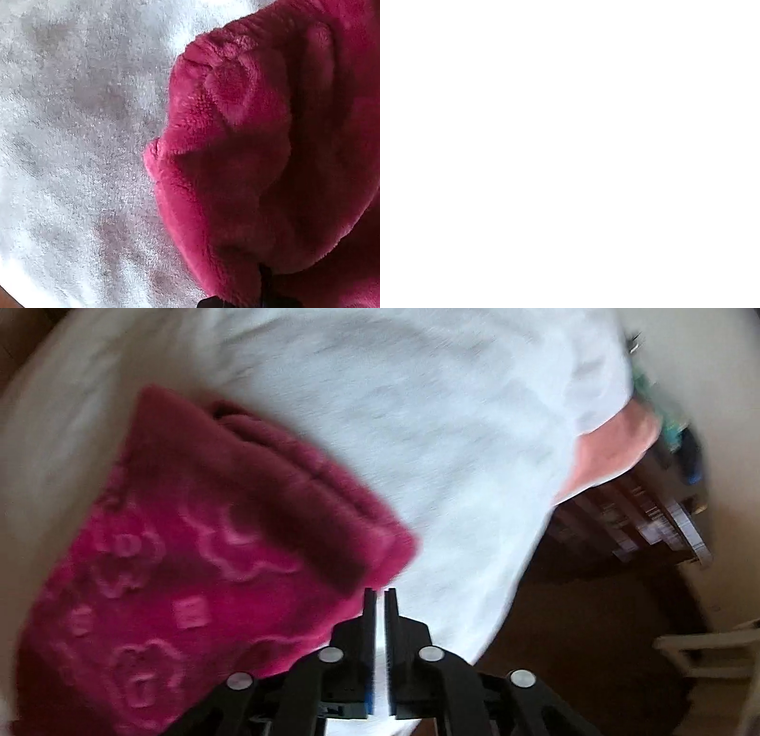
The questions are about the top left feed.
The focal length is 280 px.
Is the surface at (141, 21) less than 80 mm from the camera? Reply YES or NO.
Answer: NO.
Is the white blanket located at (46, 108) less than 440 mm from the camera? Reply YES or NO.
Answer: YES.
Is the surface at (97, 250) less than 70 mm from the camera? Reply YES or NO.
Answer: NO.
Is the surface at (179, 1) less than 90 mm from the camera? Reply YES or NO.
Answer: NO.
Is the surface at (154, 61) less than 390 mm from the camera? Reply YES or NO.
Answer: YES.
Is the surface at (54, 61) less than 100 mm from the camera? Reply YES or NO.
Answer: NO.
